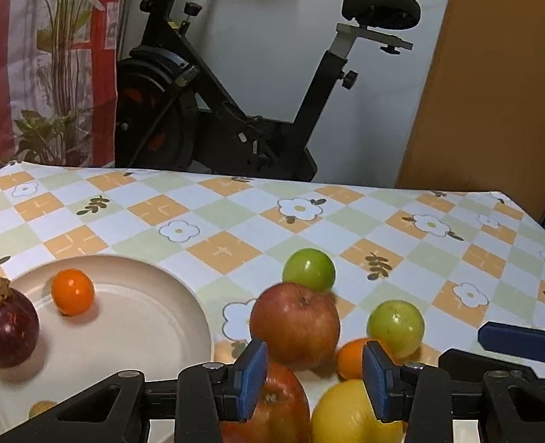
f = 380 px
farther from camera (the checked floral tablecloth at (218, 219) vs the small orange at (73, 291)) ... checked floral tablecloth
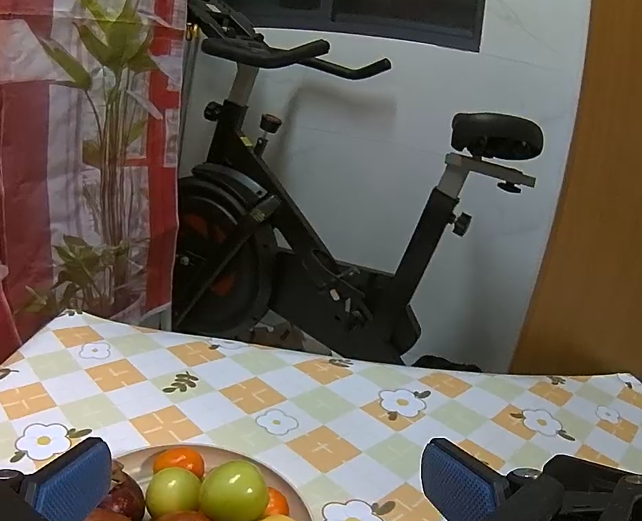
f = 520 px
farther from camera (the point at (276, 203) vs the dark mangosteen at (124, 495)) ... point at (276, 203)
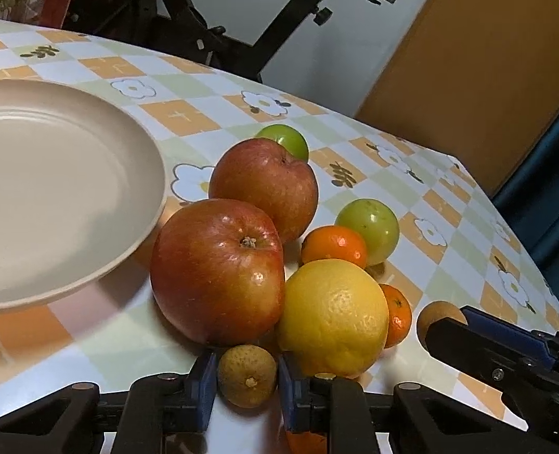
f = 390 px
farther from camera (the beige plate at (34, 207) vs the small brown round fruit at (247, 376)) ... beige plate
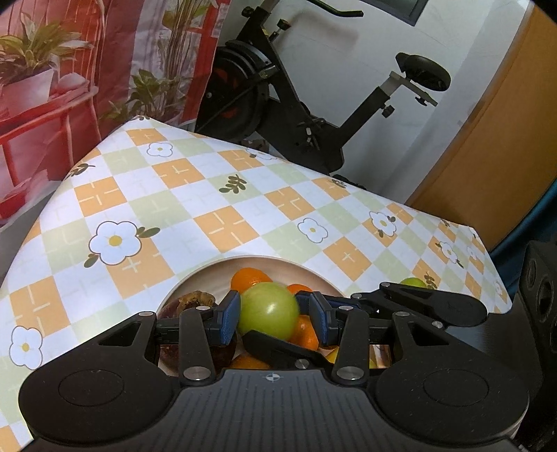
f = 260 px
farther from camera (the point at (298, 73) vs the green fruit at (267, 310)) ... point at (298, 73)
